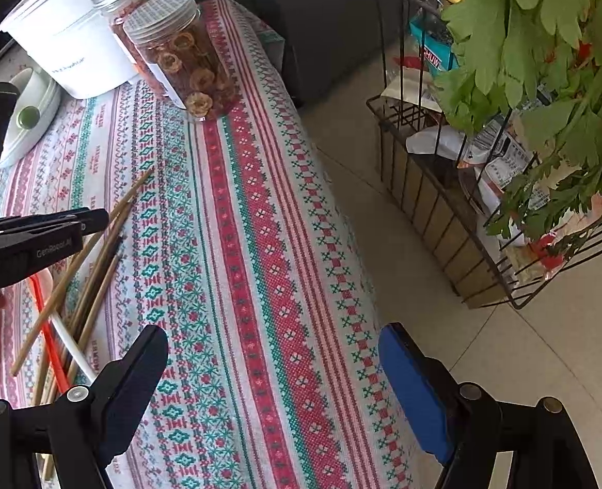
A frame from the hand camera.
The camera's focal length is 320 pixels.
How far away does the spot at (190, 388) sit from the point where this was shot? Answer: about 188 mm
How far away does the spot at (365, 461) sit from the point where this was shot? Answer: about 152 mm
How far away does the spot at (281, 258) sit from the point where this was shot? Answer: about 209 mm
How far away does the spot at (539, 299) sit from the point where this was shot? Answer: about 452 mm
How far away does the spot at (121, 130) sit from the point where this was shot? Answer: about 291 mm
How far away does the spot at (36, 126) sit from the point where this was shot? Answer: about 296 mm
